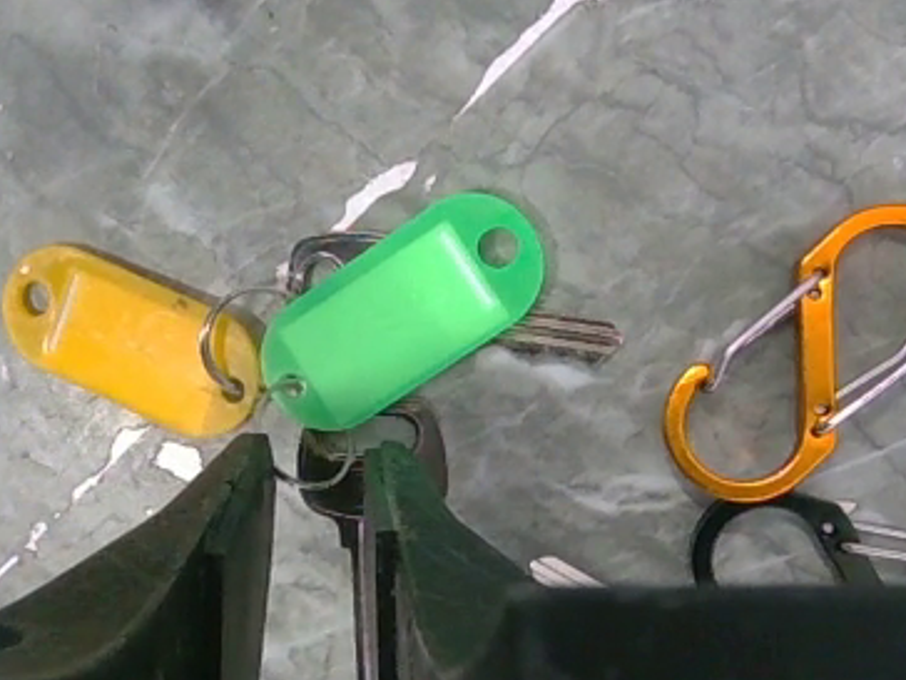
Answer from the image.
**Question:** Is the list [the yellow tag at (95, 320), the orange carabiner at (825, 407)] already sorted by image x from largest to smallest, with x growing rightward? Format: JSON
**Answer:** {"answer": "no"}

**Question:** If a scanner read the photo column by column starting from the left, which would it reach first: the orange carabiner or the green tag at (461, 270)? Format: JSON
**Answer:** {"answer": "the green tag"}

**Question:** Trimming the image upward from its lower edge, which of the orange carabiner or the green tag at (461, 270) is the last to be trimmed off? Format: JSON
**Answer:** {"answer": "the green tag"}

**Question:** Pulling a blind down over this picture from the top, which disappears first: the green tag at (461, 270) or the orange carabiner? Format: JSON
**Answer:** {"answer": "the green tag"}

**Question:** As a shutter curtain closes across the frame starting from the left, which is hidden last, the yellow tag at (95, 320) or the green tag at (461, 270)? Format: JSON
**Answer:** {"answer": "the green tag"}

